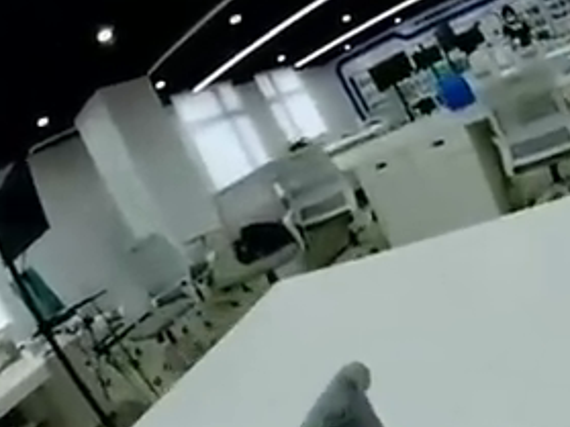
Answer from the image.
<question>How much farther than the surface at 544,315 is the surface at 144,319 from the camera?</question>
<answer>2.63 meters</answer>
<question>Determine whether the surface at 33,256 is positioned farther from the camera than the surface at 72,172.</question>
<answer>no</answer>
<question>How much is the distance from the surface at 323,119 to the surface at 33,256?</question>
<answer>3.91 meters</answer>
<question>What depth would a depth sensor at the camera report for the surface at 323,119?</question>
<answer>5.59 meters</answer>
